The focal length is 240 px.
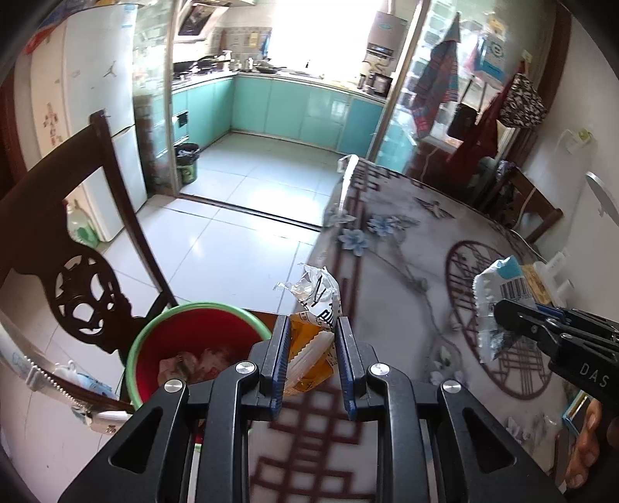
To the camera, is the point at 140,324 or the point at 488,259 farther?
the point at 488,259

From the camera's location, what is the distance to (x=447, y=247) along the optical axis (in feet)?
1.570

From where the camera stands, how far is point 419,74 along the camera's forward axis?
733 millimetres

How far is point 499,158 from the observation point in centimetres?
88.4

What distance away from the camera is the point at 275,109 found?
220.1 cm

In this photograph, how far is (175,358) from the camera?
14.45 inches

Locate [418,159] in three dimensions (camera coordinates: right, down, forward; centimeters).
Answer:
(57.1, -54.0, 108.7)

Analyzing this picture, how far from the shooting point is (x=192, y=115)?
160.7 centimetres

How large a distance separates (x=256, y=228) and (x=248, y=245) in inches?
6.11

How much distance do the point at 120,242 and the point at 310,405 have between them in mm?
1550

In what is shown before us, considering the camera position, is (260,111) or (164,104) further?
(260,111)

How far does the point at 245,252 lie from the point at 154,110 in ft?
3.736

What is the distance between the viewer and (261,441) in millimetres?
200

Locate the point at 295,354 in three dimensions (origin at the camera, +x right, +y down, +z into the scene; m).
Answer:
(-0.008, 0.050, 0.120)

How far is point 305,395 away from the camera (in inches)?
9.39

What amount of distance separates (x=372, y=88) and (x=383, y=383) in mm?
2769

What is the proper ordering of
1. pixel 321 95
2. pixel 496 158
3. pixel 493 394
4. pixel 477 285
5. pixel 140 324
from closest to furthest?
pixel 477 285 → pixel 493 394 → pixel 140 324 → pixel 496 158 → pixel 321 95

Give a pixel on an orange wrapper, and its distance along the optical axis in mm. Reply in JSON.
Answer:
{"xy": [310, 350], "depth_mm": 114}
